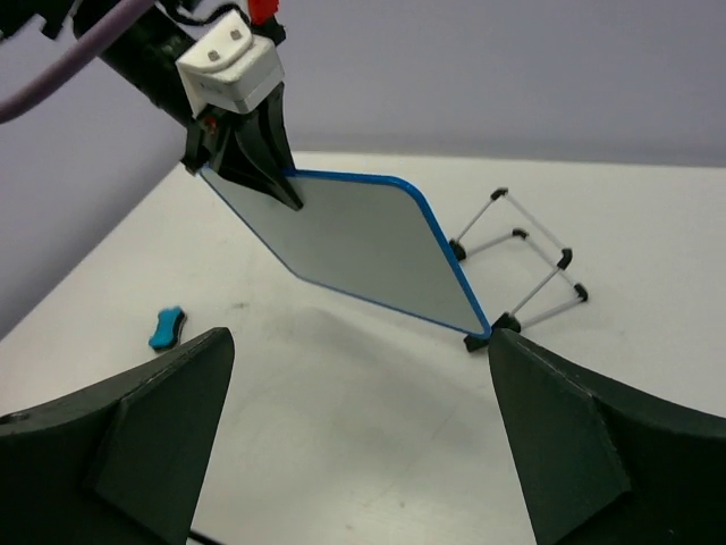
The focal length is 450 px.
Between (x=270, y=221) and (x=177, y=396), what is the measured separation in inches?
15.00

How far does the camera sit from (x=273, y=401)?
560 mm

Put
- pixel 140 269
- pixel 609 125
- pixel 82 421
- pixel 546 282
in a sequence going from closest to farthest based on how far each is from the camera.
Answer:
pixel 82 421 → pixel 546 282 → pixel 609 125 → pixel 140 269

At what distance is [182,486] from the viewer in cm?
10.8

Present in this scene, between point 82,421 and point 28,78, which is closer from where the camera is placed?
point 82,421

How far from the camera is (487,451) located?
46.6 centimetres

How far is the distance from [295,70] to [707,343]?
2.617ft

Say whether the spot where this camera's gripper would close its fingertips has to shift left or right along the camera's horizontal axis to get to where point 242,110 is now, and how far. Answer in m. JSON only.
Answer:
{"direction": "left", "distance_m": 0.068}

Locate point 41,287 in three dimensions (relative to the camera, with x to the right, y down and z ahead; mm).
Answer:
(-610, 32, 843)

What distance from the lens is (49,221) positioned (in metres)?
0.84

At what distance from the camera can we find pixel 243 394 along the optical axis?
577 millimetres

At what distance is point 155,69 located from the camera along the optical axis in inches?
12.15

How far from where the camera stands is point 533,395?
107 mm

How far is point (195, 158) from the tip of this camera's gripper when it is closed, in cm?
26.8

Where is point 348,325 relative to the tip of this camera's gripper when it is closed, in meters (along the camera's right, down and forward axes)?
(-0.014, 0.056, 0.469)

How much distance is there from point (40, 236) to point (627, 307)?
979 millimetres

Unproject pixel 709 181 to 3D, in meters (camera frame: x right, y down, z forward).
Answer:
(0.526, -0.136, 0.666)

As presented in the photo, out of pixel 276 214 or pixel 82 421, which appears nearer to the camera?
pixel 82 421

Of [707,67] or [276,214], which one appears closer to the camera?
[276,214]

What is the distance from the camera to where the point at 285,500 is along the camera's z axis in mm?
474

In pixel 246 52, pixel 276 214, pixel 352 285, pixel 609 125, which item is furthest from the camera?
pixel 609 125

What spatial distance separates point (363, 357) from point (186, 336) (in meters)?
0.28

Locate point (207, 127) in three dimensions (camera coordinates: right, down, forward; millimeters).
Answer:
(-105, -98, 304)

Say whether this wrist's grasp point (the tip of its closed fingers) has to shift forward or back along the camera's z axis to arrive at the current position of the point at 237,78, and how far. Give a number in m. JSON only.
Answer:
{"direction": "forward", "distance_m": 0.097}

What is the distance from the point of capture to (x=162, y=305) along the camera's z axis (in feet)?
2.37

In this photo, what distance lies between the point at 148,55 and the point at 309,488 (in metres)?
0.43

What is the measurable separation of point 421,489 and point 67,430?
448mm
